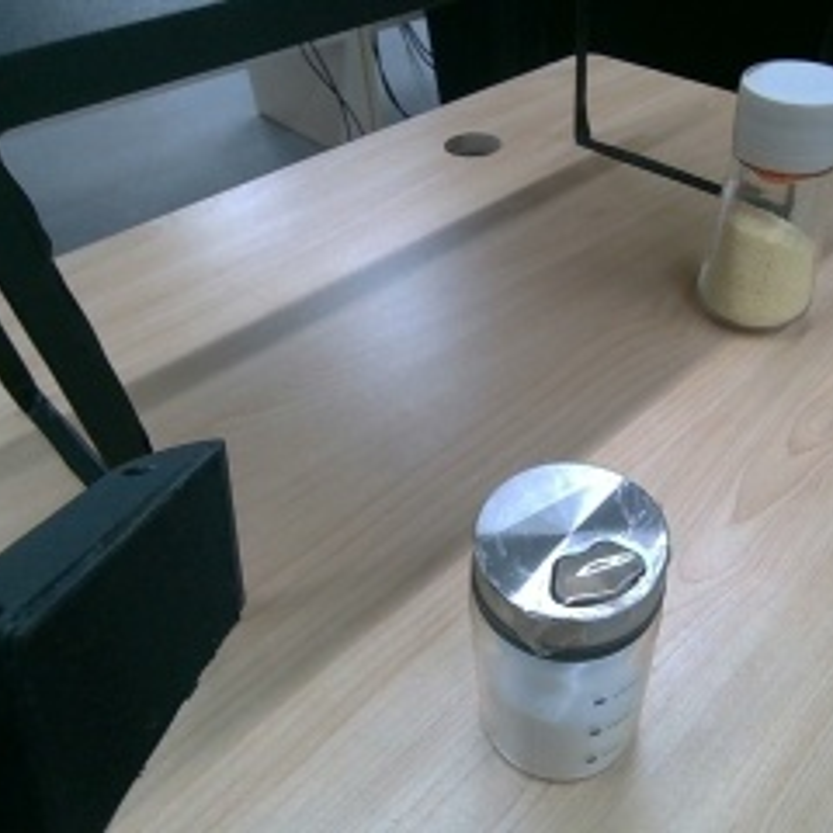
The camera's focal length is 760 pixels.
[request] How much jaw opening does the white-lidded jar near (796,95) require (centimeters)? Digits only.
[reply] 6.0
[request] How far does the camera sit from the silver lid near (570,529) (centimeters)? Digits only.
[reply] 26.7
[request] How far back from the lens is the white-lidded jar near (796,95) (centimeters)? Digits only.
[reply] 46.4
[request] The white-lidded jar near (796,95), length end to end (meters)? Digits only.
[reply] 0.179
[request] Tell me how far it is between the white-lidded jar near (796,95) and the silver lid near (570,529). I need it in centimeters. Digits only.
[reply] 34.6
